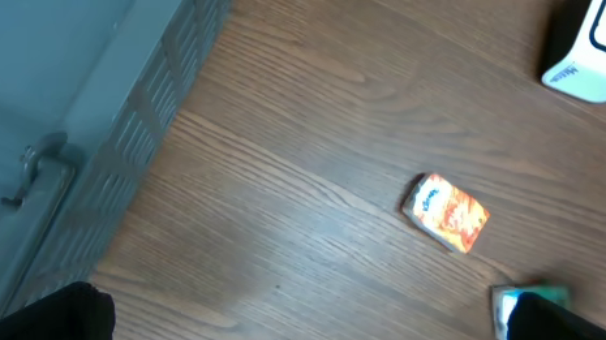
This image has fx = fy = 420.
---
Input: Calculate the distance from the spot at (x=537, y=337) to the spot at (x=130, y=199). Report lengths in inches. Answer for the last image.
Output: 14.1
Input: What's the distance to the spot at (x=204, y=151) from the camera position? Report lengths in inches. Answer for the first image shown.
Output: 16.6
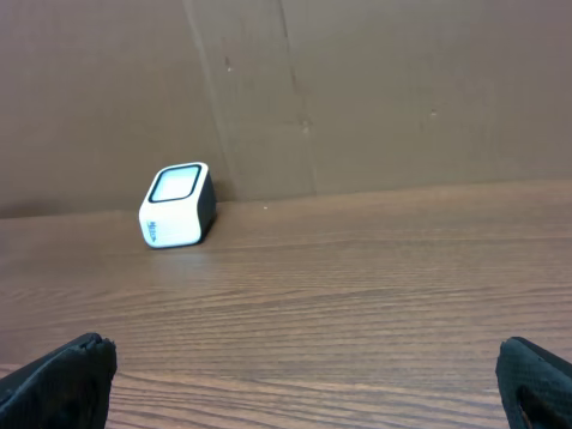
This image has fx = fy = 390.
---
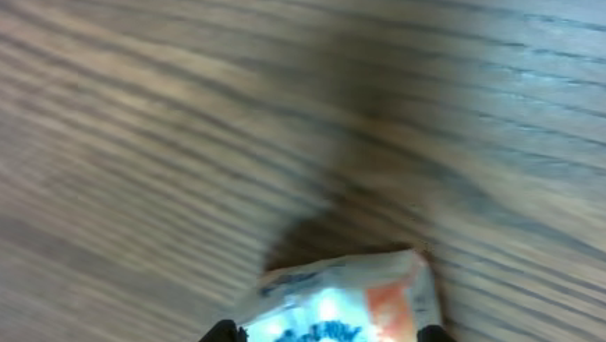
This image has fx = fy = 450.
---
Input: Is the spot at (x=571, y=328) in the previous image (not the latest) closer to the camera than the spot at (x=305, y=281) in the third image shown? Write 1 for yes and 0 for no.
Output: 0
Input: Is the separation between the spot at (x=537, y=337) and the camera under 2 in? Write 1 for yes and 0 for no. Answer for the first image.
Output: 0
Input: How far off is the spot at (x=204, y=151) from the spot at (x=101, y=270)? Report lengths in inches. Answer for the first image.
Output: 5.7
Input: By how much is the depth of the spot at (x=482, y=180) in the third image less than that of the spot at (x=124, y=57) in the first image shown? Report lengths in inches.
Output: 3.0
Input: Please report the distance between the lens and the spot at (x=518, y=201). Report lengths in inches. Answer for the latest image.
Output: 4.6
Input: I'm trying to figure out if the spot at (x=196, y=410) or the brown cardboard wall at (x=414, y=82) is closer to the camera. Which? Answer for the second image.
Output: spot at (x=196, y=410)
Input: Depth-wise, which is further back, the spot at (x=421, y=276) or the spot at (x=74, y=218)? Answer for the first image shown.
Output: spot at (x=421, y=276)
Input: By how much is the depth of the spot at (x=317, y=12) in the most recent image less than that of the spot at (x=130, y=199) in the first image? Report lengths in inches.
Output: 10.2
